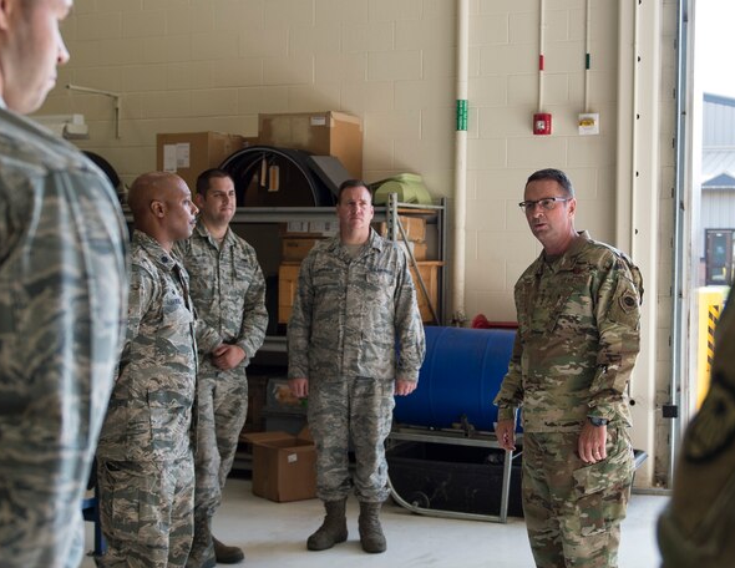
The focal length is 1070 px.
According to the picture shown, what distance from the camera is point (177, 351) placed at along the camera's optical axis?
3.38m

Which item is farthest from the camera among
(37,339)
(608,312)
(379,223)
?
(379,223)

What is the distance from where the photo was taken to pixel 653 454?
20.6 feet

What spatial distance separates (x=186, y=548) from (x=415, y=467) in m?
2.69

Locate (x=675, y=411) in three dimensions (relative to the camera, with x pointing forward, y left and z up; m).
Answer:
(6.12, -1.77, -0.73)

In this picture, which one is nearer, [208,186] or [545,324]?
[545,324]

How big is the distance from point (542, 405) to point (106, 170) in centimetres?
429

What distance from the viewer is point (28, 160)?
1123 millimetres

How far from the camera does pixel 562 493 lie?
140 inches

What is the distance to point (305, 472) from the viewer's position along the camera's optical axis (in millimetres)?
6234

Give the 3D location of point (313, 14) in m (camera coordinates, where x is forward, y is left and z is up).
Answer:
(7.06, 0.36, 1.78)

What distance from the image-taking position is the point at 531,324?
3766mm

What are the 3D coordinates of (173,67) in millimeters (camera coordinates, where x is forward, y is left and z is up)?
(7463, 1351, 1507)

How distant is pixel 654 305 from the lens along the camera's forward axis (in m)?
6.23

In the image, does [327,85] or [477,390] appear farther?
[327,85]

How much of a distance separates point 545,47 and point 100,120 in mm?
3262

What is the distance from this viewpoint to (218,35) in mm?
7325

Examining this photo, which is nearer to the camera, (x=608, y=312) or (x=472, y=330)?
(x=608, y=312)

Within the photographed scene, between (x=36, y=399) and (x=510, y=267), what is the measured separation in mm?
5676

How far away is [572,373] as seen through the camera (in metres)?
3.59

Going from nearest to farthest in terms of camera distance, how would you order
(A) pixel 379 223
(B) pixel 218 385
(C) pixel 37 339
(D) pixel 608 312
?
(C) pixel 37 339
(D) pixel 608 312
(B) pixel 218 385
(A) pixel 379 223

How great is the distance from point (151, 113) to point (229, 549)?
3.69m

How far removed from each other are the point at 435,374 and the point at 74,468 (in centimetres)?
480
